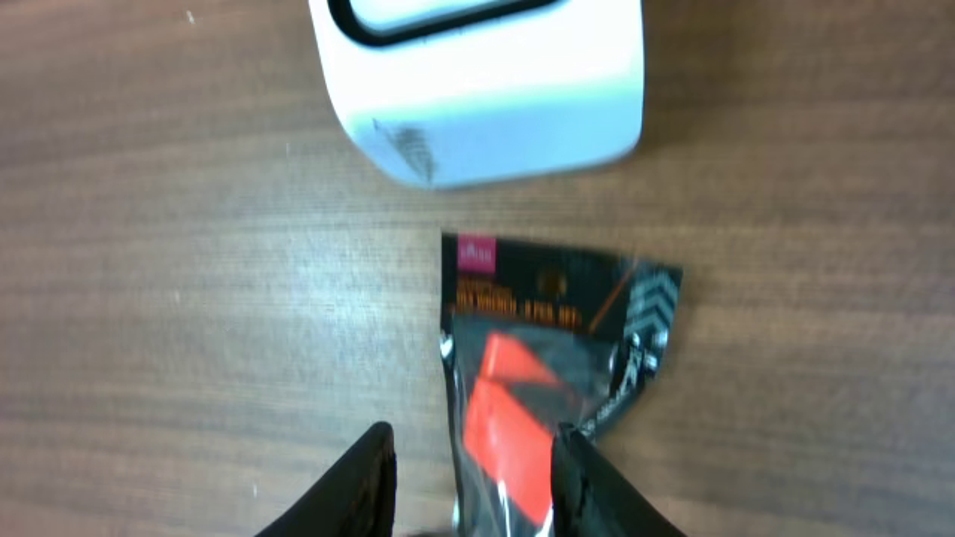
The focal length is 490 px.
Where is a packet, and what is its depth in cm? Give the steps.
Location: (558, 312)
Edge pixels: (447, 385), (642, 389)
Size in pixels = sqrt((642 - 447)^2 + (389 - 385)^2) = 195 px
Actual size: about 6.8 cm
Depth = focal length * actual size / size in pixels = 490 * 6.8 / 195 = 17.1 cm
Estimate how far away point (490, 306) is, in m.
0.173
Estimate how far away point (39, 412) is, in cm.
25.1
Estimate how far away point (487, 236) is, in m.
0.175
